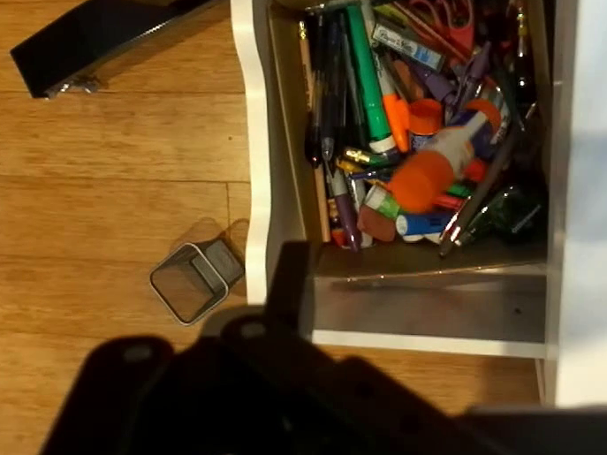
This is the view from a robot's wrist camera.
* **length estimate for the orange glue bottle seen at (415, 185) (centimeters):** 11.3
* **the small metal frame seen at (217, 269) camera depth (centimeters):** 97.7
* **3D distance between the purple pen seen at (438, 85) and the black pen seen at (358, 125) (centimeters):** 7.7
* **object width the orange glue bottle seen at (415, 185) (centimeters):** 3.8
